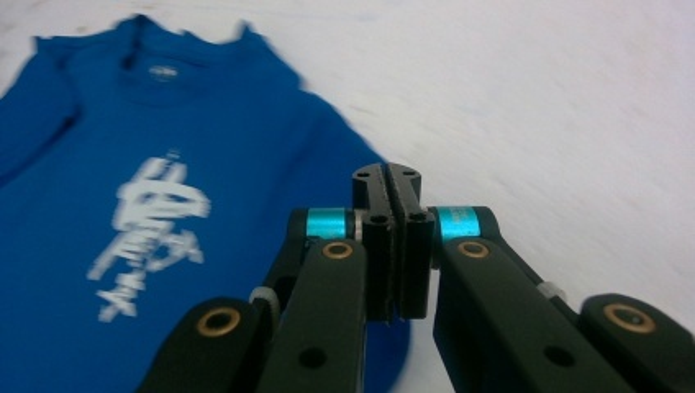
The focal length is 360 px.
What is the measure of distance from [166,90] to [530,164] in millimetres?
220

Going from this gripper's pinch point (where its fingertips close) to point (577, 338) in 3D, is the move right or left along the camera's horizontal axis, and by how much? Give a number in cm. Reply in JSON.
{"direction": "right", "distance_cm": 2.4}

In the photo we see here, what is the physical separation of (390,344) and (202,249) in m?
0.10

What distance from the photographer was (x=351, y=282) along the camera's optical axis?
63 millimetres

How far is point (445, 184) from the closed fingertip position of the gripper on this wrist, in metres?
0.06

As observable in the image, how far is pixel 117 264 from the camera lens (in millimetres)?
184

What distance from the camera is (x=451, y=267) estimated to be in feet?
0.23

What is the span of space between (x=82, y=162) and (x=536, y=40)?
279mm

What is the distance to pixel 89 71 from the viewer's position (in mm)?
281

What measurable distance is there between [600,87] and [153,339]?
230 millimetres

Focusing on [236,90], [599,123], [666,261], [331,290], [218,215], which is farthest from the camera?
[236,90]

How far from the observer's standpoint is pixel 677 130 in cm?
14.1

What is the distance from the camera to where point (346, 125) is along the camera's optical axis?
18.3 centimetres

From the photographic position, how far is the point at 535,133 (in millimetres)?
157

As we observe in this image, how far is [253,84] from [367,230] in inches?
6.16

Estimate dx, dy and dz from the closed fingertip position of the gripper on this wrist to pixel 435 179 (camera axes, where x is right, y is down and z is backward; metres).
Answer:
(0.031, -0.014, -0.048)

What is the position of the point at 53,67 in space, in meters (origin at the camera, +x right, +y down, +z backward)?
(-0.238, -0.104, -0.286)

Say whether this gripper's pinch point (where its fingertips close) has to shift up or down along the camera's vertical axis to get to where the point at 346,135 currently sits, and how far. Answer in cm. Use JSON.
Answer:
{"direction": "up", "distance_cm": 3.7}

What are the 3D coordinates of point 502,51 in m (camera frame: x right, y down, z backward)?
(0.080, -0.074, -0.182)

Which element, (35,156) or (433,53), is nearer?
(433,53)

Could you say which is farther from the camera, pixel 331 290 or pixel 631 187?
pixel 631 187

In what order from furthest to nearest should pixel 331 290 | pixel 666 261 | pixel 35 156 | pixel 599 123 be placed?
pixel 35 156 → pixel 599 123 → pixel 666 261 → pixel 331 290

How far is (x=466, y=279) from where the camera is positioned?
0.209ft

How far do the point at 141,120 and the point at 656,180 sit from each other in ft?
0.90

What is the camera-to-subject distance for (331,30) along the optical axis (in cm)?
22.7

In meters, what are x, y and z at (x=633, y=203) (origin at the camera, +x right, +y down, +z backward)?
(0.108, 0.003, -0.133)

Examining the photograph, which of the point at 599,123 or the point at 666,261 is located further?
the point at 599,123
